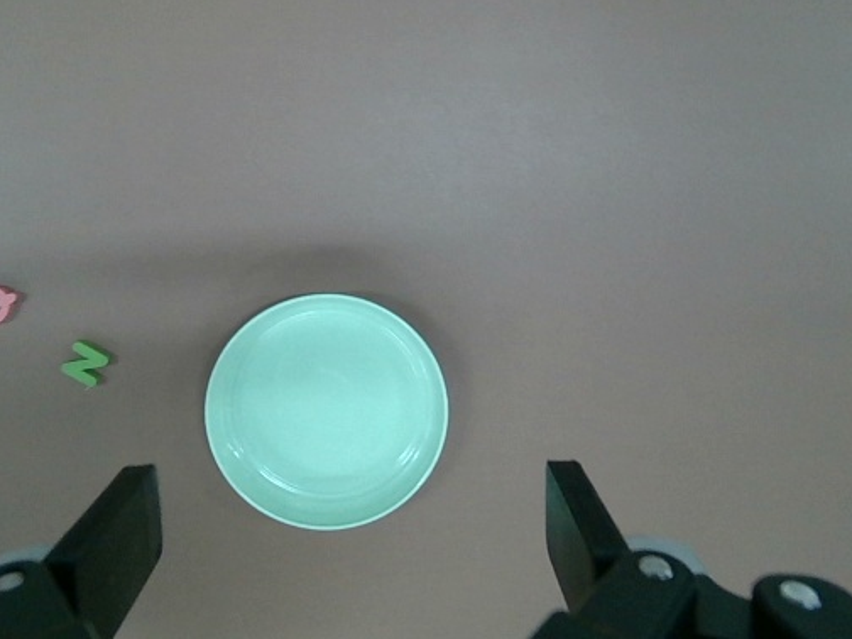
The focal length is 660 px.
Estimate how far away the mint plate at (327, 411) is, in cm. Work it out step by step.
Actual span ≈ 19.8 cm
Edge pixels: (205, 412), (448, 412)
Span in the image = 448 - 205 = 243 px
Distance = focal length × actual span / span in the image = 660 × 19.8 / 243 = 53.8 cm
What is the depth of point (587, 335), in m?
0.56
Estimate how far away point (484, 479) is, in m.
0.57
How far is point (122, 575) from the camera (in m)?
0.13
